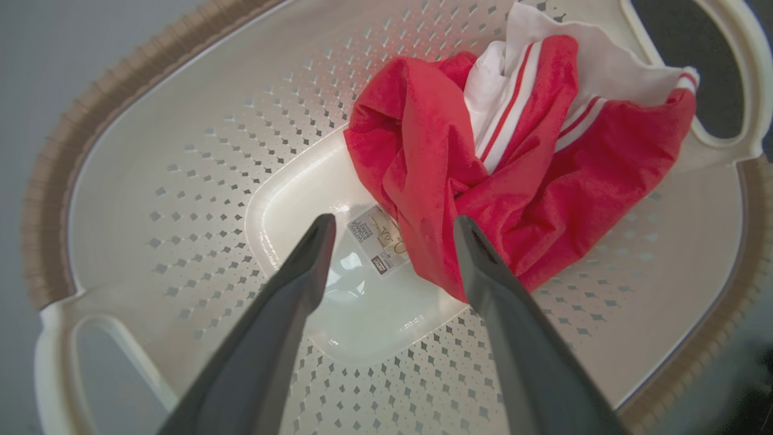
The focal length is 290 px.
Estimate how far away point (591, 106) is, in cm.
18.3
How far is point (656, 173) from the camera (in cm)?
15.7
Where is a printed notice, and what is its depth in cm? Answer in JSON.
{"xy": [374, 228], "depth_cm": 26.7}
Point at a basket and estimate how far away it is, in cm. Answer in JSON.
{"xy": [194, 168], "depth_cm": 15.4}
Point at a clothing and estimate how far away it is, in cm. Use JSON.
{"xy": [522, 138], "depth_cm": 19.6}
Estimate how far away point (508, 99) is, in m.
0.202
